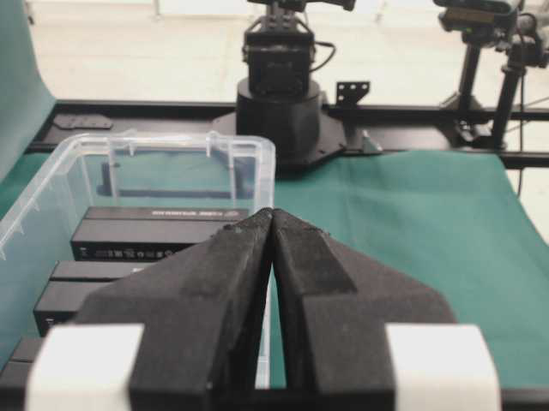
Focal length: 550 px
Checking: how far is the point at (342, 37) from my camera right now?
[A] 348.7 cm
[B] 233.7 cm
[A] 348.7 cm
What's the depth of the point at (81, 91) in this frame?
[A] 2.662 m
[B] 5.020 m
[A] 2.662 m
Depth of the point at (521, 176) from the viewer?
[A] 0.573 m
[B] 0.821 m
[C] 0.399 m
[B] 0.821 m
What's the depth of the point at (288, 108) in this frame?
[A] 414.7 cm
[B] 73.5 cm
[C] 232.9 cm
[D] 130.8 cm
[B] 73.5 cm
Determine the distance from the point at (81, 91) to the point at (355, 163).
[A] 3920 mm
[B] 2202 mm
[B] 2202 mm
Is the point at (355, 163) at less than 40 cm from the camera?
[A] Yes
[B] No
[B] No
